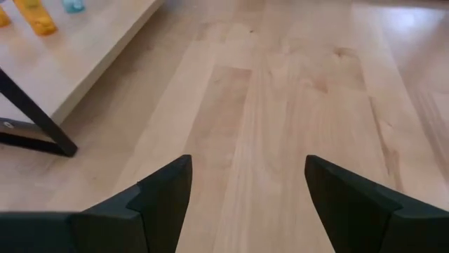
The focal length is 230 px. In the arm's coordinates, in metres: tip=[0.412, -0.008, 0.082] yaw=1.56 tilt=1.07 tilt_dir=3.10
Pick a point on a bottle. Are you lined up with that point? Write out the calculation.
Bottle: pixel (38, 14)
Where the gripper would land if lowered vertically: (236, 228)
Gap right in the image ≈ -0.213 m
Gap up in the image ≈ 0.197 m
Image right, in the arm's axes = (cos(yaw), sin(yaw)) = (cos(1.56), sin(1.56)) = (0.011, 1.000)
Image up, in the arm's axes = (-sin(yaw), cos(yaw)) = (-1.000, 0.011)
Move = gap right × image right + gap up × image up = -0.213 × (0.011, 1.000) + 0.197 × (-1.000, 0.011) = (-0.199, -0.211) m
New position = tip + move = (0.412, -0.008) + (-0.199, -0.211) = (0.213, -0.219) m
Distance to move = √((-0.199)² + (-0.211)²) = 0.290 m
Lined up (within 0.02 m)? 0.290 ≥ 0.02, so no
